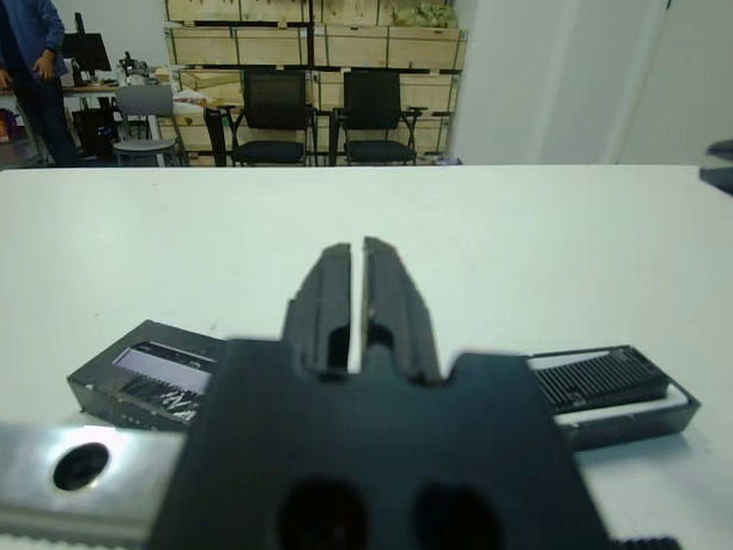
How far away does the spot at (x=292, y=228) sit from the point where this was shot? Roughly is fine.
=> 0.4 m.
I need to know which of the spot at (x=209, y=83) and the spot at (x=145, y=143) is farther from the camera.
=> The spot at (x=209, y=83).
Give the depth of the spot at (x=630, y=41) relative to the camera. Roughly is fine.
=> 2.3 m.
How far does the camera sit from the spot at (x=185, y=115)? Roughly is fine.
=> 2.4 m.
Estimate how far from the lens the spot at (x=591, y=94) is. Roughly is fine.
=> 2.4 m.
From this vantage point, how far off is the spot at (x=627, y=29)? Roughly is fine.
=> 2.2 m.
